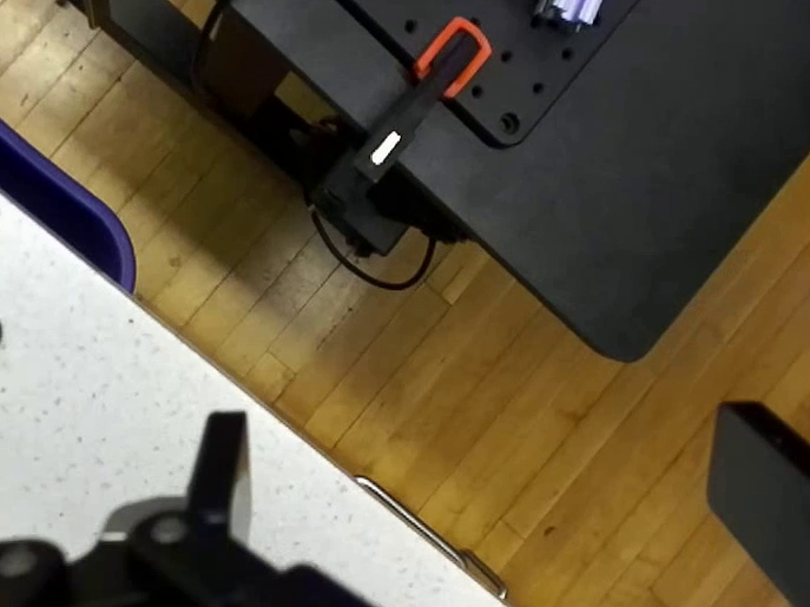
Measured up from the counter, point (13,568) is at 288 mm.
